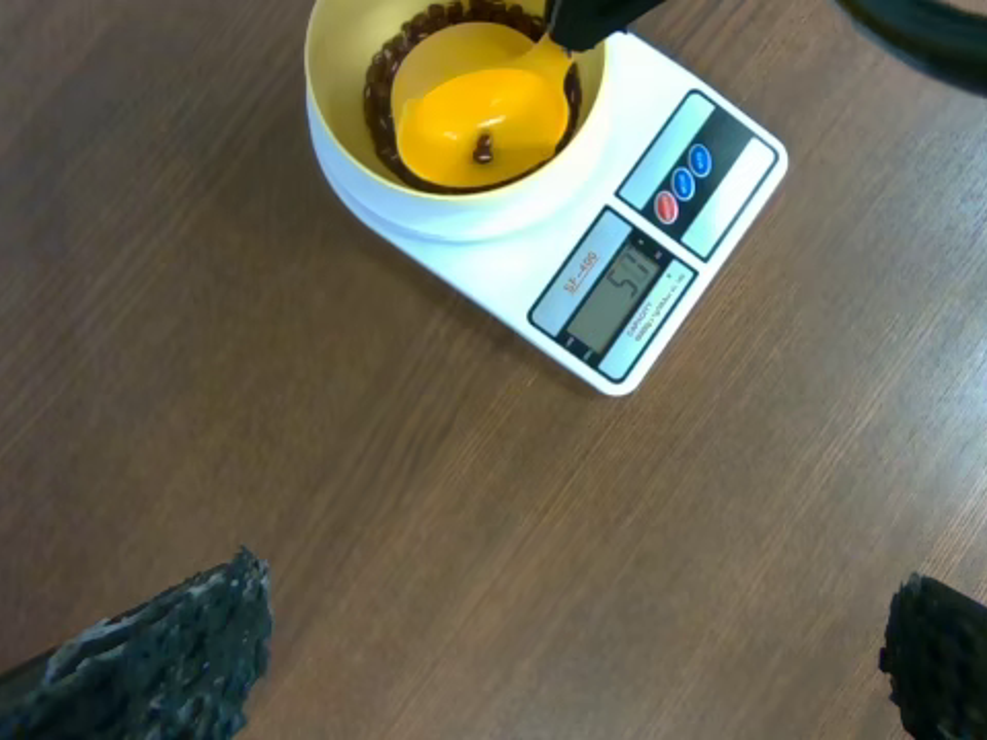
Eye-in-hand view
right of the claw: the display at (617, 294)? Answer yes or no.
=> yes
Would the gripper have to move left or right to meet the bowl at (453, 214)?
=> left
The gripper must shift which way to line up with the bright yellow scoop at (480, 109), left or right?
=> left
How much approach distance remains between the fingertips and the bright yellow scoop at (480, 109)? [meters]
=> 0.181 m
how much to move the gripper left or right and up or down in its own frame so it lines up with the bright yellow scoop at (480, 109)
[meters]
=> 0.038 m to the left, then 0.052 m up
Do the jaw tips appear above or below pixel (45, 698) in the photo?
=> above
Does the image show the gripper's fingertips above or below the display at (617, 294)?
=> below
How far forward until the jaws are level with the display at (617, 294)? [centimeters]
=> 23.2 cm
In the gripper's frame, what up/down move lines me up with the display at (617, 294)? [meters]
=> 0.036 m down
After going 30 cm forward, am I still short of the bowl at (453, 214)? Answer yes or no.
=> no
